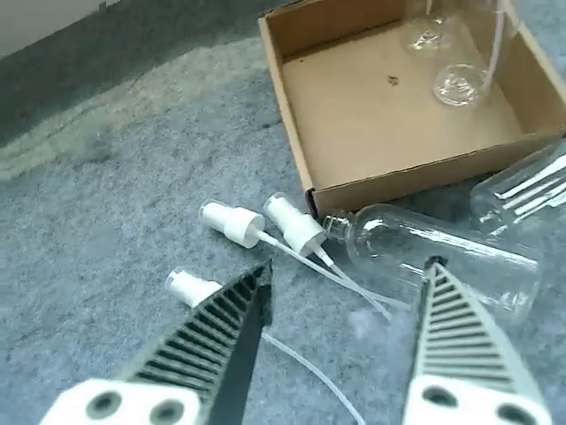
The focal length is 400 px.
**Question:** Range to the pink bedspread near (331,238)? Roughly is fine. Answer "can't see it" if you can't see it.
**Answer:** can't see it

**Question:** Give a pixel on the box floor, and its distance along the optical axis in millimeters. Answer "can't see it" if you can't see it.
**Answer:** (398,105), 283 millimeters

